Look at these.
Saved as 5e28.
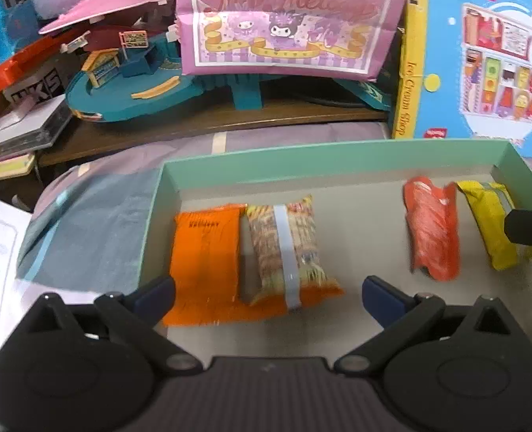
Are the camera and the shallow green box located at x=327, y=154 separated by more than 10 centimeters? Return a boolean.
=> True
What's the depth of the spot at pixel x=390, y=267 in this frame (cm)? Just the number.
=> 23.3
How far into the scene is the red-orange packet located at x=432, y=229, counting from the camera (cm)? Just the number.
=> 23.0
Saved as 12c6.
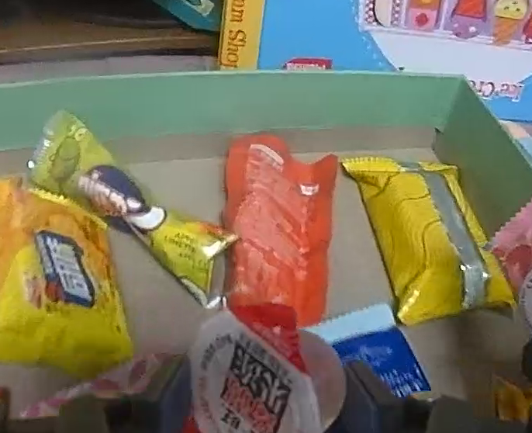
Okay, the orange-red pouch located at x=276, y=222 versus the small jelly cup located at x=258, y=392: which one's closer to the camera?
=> small jelly cup
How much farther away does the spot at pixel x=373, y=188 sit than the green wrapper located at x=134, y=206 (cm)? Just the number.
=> 6.4
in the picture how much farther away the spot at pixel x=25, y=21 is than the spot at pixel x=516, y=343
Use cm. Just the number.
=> 10.3
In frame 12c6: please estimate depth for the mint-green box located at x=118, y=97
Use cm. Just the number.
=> 27.6
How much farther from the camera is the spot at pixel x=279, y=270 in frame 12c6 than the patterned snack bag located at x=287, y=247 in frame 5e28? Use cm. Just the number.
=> 4.6
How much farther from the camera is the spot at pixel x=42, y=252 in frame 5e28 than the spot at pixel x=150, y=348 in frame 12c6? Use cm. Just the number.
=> 4.2
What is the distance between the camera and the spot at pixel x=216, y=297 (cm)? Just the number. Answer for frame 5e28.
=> 21.0
